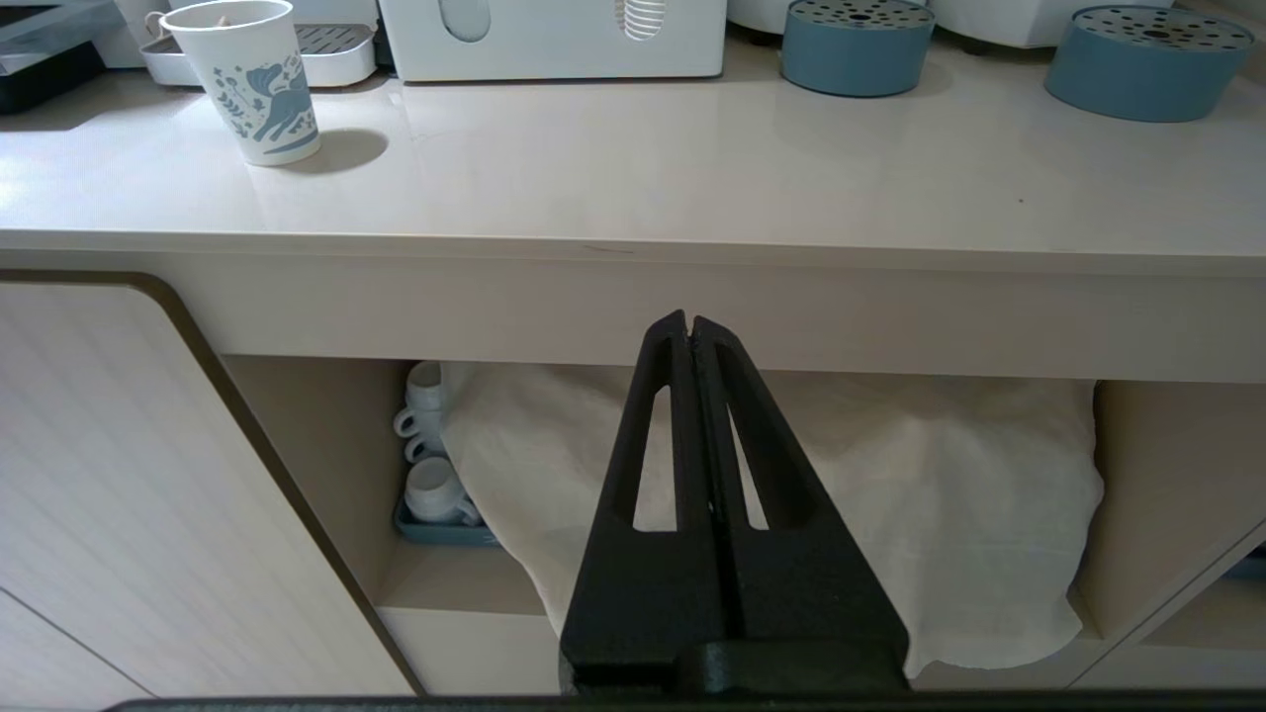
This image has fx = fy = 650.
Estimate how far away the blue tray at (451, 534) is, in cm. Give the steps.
Physical span ≈ 11.3 cm
Edge pixels: (394, 515), (484, 546)
Span in pixels = √((484 − 394)² + (546 − 515)²) = 95 px
Depth = focal length × physical span / span in pixels = 650 × 11.3 / 95 = 77.3 cm
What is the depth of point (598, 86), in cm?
54.9
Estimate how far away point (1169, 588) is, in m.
0.616
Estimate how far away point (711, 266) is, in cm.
37.7
